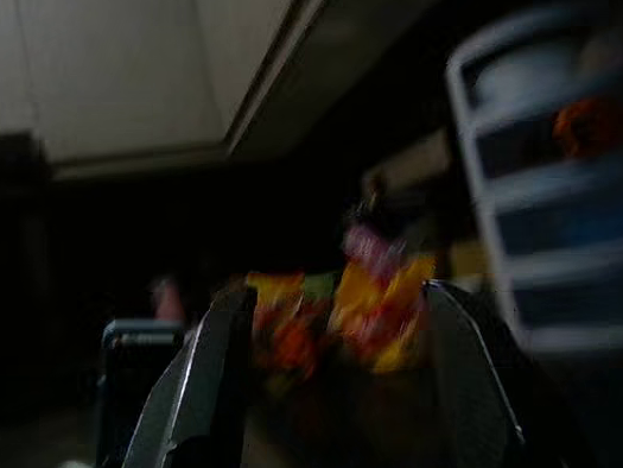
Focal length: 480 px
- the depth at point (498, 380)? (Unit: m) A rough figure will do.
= 0.07
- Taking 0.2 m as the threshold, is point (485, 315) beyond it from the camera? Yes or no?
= no
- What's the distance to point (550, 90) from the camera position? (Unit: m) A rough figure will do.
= 0.57
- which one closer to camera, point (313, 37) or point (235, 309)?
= point (235, 309)
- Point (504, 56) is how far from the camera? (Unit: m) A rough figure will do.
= 0.61
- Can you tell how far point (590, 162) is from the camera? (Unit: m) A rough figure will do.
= 0.56
